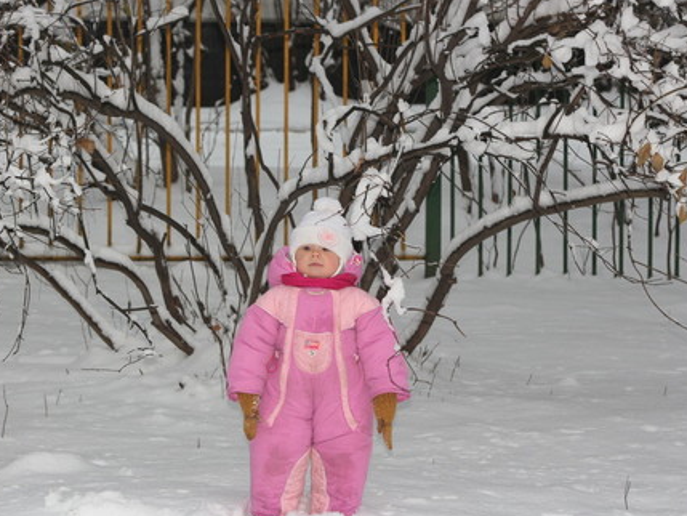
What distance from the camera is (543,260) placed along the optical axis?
9.70m

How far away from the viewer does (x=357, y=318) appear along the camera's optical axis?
415 cm

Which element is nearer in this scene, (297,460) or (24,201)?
(297,460)

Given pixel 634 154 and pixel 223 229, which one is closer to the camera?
pixel 634 154

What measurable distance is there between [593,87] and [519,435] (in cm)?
119

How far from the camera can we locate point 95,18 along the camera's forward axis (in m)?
6.25

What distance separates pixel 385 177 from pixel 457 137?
560 mm

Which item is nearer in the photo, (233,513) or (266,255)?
(233,513)

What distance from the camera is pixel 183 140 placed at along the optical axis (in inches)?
229

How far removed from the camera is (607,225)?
1067 cm

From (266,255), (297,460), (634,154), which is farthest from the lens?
(266,255)

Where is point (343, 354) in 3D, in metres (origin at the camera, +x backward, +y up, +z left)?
(-4.15, -0.26, 0.00)

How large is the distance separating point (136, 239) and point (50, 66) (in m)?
3.63

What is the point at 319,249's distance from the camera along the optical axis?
13.7ft

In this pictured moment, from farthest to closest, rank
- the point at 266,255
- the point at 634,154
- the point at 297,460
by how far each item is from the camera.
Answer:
1. the point at 266,255
2. the point at 634,154
3. the point at 297,460

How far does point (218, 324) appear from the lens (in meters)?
5.92

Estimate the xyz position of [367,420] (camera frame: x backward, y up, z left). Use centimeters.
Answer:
(-419, -44, -6)

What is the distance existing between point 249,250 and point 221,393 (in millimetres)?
3452

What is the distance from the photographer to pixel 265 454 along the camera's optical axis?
4135mm

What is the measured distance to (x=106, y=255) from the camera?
610 centimetres

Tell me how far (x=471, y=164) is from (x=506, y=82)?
18.5 feet

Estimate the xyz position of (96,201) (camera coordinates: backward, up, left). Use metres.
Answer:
(-10.68, 0.39, 1.71)

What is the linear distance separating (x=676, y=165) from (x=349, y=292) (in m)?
1.37
